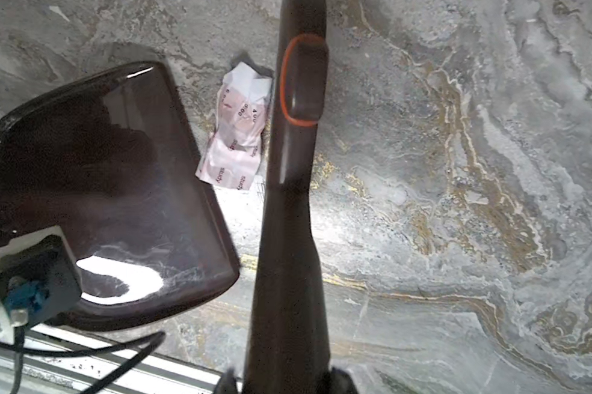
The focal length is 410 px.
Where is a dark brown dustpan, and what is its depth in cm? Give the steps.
Location: (85, 163)
Opposite edges: (53, 91), (138, 325)
Apparent size = √((138 - 53)² + (325 - 91)²) = 249 px
Real size ≈ 17.9 cm
Depth = focal length · real size / apparent size = 410 · 17.9 / 249 = 29.5 cm
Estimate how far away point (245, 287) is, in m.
0.314
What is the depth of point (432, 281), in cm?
29.0
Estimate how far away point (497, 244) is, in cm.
27.6
